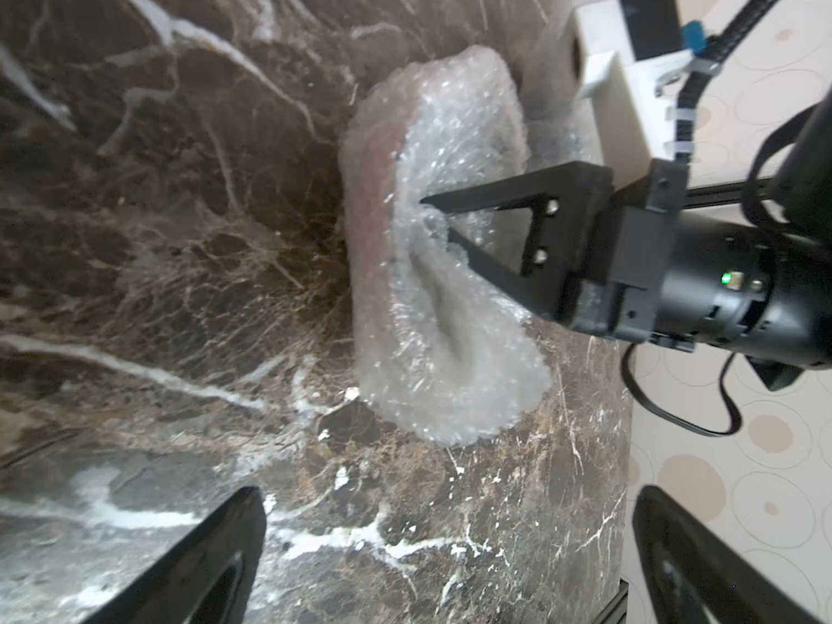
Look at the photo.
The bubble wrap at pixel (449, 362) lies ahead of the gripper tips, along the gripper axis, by 2.3 inches.
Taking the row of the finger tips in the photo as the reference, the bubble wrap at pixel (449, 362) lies above it.
